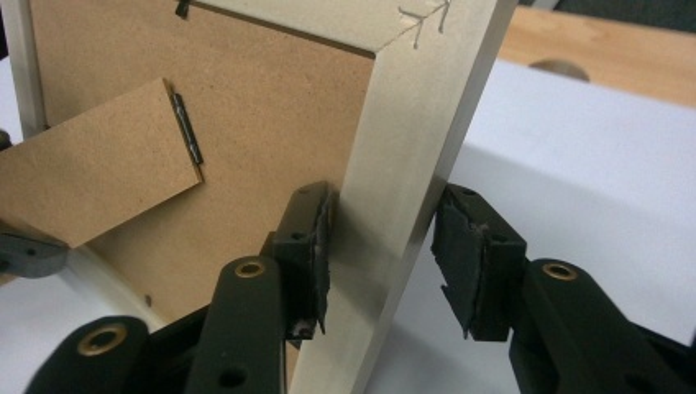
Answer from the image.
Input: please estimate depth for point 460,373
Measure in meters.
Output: 0.172 meters
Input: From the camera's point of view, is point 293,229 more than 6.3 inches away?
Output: no
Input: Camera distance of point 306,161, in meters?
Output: 0.111 meters
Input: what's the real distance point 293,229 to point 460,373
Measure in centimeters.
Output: 14.0 centimeters
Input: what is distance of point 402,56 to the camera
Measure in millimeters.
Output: 83 millimeters
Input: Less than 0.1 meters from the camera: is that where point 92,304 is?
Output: no
